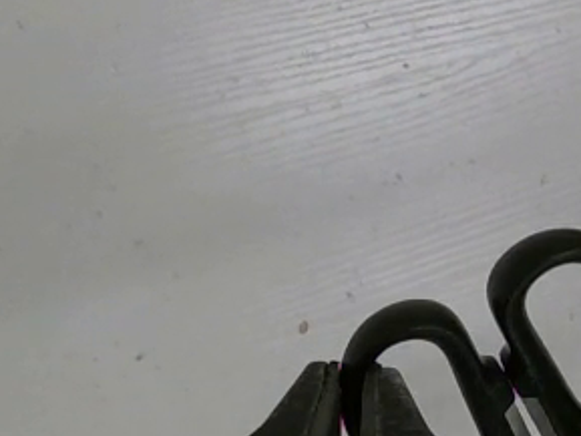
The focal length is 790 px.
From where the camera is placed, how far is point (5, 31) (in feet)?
1.151

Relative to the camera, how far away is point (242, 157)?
34.9 centimetres

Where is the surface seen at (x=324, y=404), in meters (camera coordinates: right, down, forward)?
(0.005, 0.028, 0.117)

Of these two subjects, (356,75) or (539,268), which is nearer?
(539,268)

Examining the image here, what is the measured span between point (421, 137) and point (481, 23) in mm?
61

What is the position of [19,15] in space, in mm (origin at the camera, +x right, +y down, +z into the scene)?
(-112, -83, 352)

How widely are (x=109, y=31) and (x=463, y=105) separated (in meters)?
0.157

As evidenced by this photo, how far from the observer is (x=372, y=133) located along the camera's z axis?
0.353 meters

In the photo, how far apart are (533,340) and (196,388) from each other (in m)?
0.222

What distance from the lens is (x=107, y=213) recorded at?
34.4cm

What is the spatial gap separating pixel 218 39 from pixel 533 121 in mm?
146

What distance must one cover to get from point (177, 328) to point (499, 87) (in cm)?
18.0

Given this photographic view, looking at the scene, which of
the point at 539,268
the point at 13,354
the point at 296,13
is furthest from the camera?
the point at 296,13

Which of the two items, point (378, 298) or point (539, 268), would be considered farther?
point (378, 298)

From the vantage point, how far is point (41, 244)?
34.1 centimetres

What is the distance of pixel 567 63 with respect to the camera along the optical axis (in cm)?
36.2

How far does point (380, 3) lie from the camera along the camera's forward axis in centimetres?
36.1

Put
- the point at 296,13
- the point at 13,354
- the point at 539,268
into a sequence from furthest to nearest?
1. the point at 296,13
2. the point at 13,354
3. the point at 539,268

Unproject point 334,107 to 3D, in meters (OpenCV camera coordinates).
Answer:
(0.020, -0.048, 0.354)

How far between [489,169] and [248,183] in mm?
109

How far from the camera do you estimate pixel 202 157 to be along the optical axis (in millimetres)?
349

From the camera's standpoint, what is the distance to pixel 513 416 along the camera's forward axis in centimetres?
14.7
